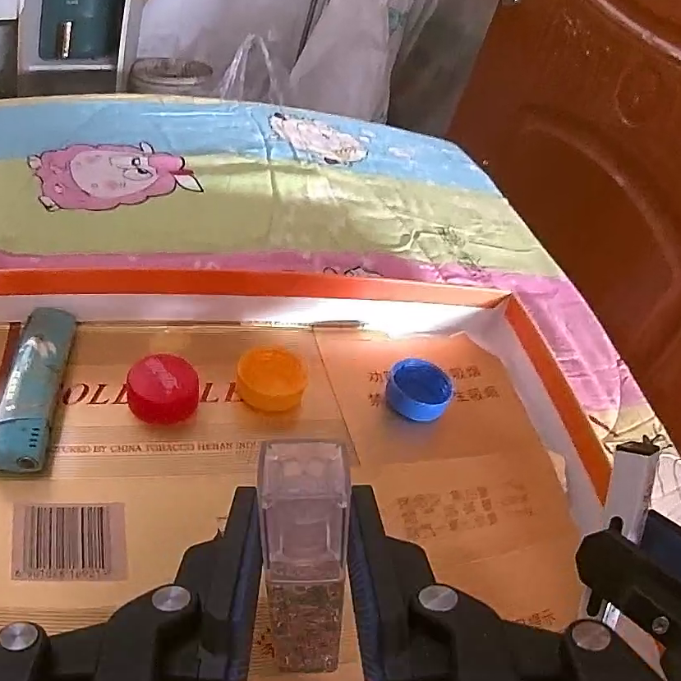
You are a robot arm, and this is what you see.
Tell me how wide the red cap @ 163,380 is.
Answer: 2.9 cm
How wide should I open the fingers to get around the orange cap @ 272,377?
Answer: 3.0 cm
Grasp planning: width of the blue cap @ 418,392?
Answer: 3.1 cm
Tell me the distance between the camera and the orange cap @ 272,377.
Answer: 21.4 cm
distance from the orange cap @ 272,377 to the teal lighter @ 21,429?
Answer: 10.5 cm
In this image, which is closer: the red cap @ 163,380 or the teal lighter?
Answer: the teal lighter
